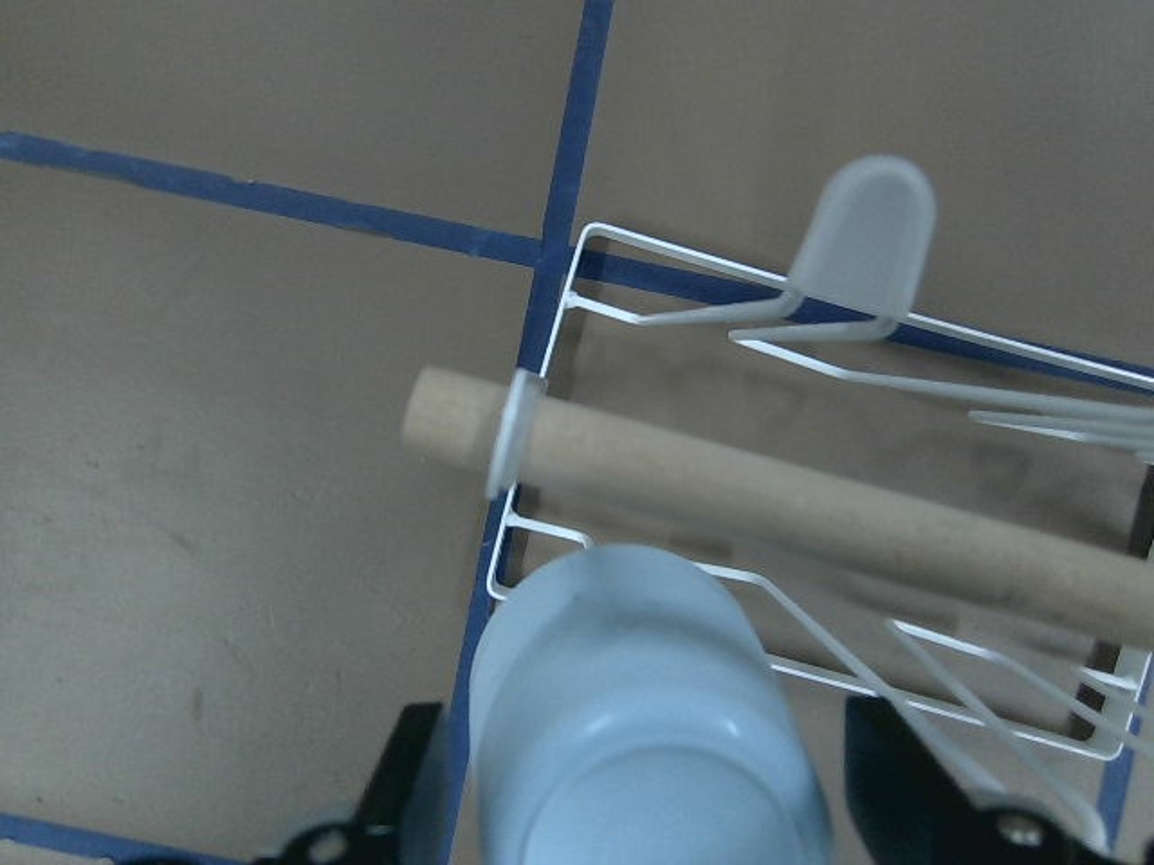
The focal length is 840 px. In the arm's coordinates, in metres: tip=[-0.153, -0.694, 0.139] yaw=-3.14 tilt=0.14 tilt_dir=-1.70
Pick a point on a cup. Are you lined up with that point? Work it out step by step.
Cup: at (631, 721)
Where the gripper would land: (642, 734)
Error right in the picture: about -0.003 m
Error up in the picture: about 0.008 m
Picture right, in the arm's axes = (cos(yaw), sin(yaw)) = (cos(-3.14), sin(-3.14)) = (-1.000, -0.002)
Picture up, in the arm's axes = (-sin(yaw), cos(yaw)) = (0.002, -1.000)
Move = error right * picture right + error up * picture up = -0.003 * (-1.000, -0.002) + 0.008 * (0.002, -1.000) = (0.003, -0.008) m
New position = tip + move = (-0.153, -0.694) + (0.003, -0.008) = (-0.150, -0.702) m
Length of the move = sqrt(0.003^2 + (-0.008)^2) = 0.009 m
Lined up (within 0.02 m)? 0.009 < 0.02, so yes
